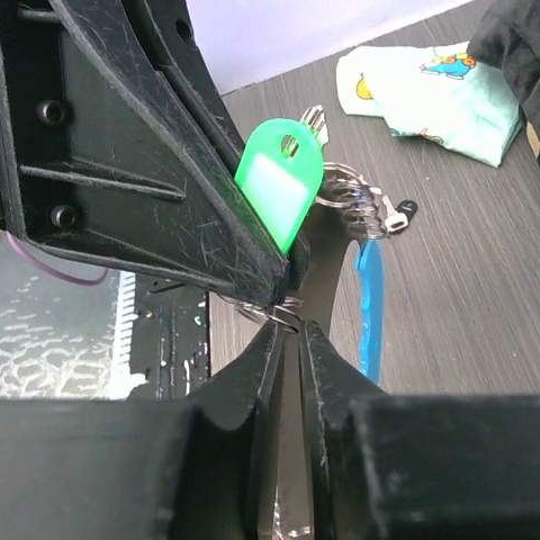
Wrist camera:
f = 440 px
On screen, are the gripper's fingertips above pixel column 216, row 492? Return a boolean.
True
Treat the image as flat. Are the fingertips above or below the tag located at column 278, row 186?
Below
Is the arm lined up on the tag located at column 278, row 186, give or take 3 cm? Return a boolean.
False
